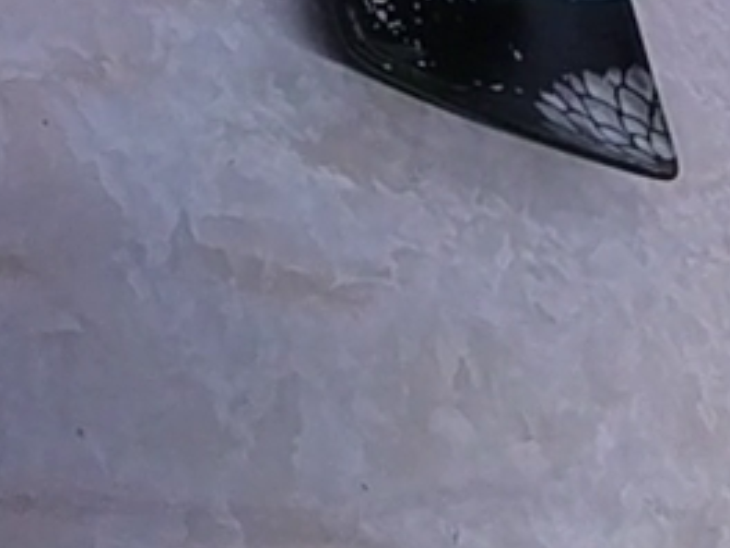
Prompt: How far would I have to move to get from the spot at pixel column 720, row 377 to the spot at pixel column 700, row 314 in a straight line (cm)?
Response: 3.2 cm

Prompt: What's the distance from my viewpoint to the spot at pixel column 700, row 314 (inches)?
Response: 17.6 in

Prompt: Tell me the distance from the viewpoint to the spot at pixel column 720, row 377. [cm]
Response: 43.5 cm

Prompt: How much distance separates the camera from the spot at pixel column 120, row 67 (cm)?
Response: 29.9 cm

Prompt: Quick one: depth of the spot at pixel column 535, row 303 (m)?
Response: 0.373 m

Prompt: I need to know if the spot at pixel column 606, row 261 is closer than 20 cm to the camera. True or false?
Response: false

